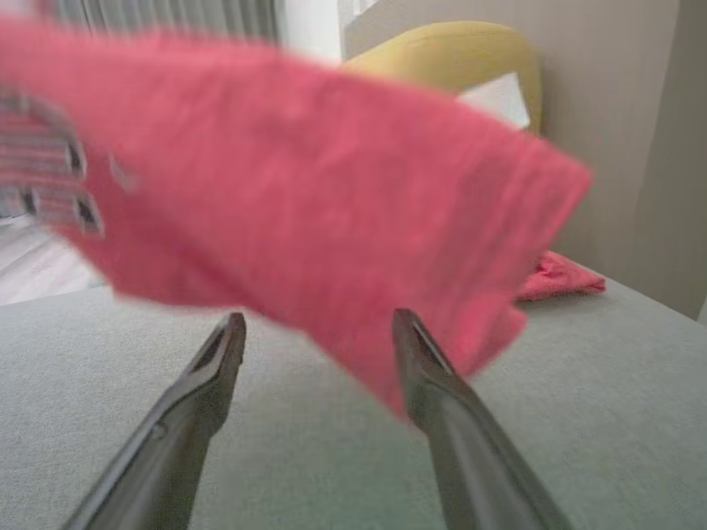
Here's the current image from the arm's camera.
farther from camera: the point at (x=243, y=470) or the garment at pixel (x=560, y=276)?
garment at pixel (x=560, y=276)
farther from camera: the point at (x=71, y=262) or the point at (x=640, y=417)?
point at (x=71, y=262)
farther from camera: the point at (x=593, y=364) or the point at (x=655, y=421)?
point at (x=593, y=364)
